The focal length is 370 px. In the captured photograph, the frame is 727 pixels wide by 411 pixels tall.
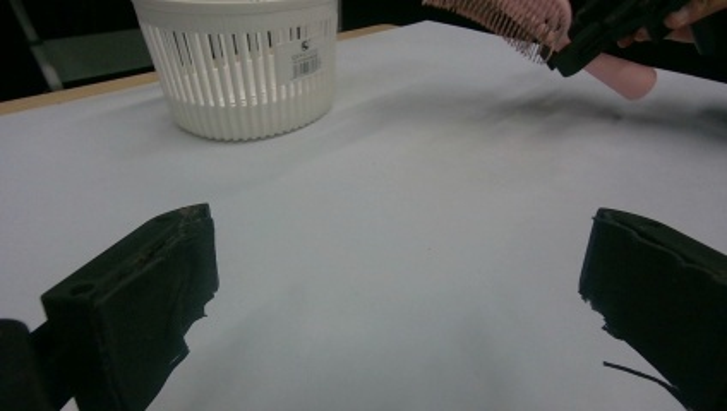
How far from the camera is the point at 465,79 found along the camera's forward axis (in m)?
0.446

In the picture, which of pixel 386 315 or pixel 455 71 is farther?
pixel 455 71

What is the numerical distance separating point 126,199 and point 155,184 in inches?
0.83

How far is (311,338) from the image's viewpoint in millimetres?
163

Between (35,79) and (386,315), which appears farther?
(35,79)

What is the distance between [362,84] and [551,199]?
0.815ft

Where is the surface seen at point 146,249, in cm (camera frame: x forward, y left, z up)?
(6.6, 3.9, -0.8)

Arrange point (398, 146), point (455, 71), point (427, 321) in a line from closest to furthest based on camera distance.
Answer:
point (427, 321) < point (398, 146) < point (455, 71)

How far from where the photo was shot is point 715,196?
265mm

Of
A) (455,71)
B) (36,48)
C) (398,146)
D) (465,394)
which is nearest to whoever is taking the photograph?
(465,394)

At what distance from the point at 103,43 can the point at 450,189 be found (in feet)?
5.612

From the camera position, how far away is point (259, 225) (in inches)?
8.73

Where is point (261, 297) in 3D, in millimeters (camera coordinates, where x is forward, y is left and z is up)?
(180, 49, -44)

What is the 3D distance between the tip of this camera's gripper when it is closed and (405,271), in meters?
0.088

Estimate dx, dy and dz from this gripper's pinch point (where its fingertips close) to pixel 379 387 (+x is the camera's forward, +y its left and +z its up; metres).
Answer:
(0.033, 0.003, -0.065)

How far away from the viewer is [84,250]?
199 mm

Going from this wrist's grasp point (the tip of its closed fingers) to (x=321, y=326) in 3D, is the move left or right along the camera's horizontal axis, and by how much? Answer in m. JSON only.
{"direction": "left", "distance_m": 0.029}

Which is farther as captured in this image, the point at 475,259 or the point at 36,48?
the point at 36,48

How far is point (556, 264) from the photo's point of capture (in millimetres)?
204

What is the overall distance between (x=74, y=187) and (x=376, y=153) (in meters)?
0.210

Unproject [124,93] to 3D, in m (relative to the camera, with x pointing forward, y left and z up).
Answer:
(0.376, 0.243, 0.115)

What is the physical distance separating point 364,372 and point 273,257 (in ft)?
0.264

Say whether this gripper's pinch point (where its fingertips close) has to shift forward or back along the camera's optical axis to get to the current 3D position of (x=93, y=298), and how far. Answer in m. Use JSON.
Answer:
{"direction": "back", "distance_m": 0.060}

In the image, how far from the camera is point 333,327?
168 millimetres

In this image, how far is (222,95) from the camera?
27.4cm

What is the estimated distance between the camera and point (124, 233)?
211mm

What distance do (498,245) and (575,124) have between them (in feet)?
0.701
